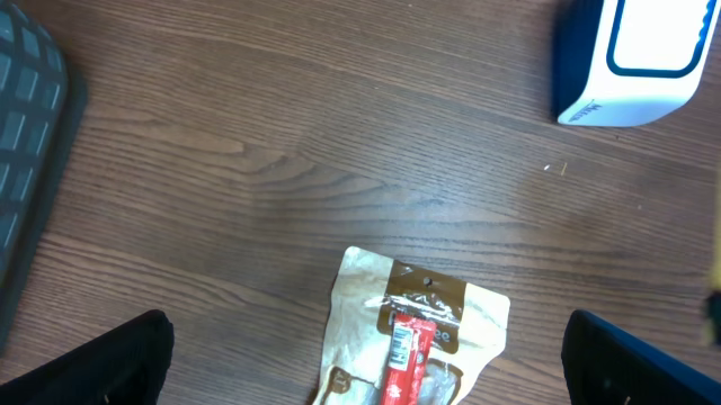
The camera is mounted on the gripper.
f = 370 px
The snack bag at (x=386, y=288) is positioned to the gripper's right.
The approach-axis offset between the TCP and the snack bag at (x=386, y=288) is 182 mm.
